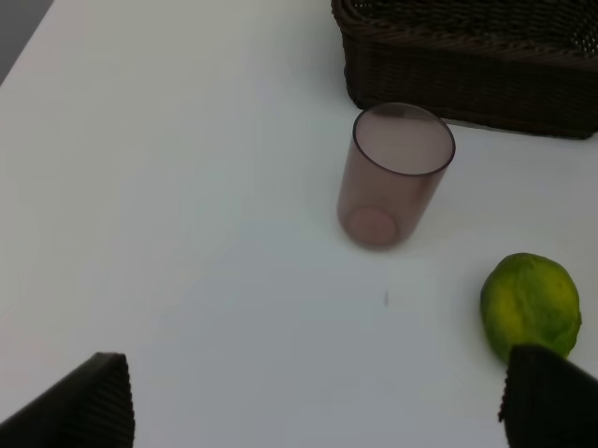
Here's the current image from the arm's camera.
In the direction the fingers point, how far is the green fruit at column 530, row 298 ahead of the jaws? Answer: 21.3 cm
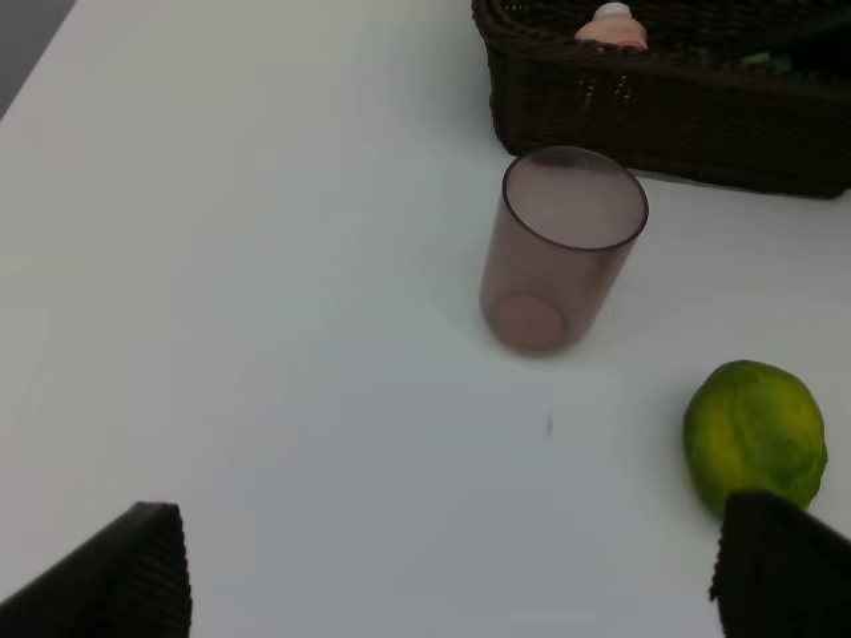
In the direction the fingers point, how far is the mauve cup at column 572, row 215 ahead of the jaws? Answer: 29.2 cm
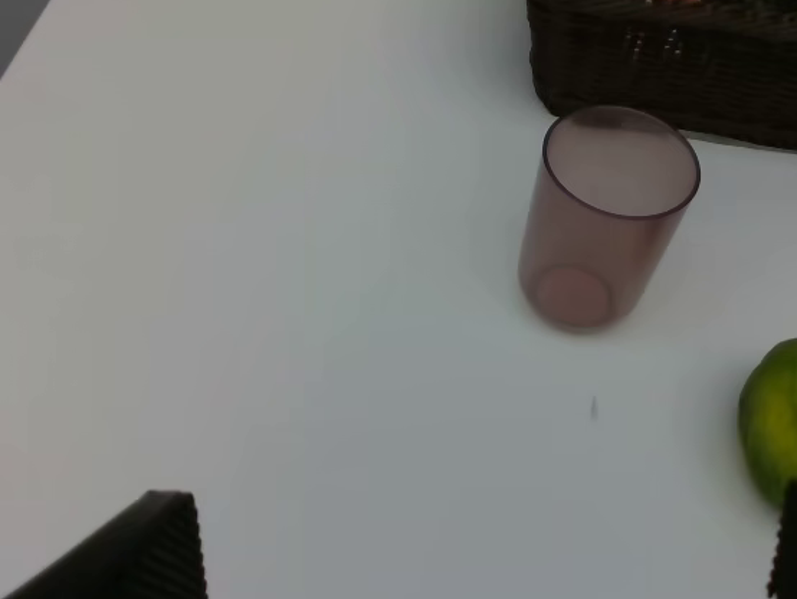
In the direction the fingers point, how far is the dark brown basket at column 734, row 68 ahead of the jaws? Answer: 38.3 cm
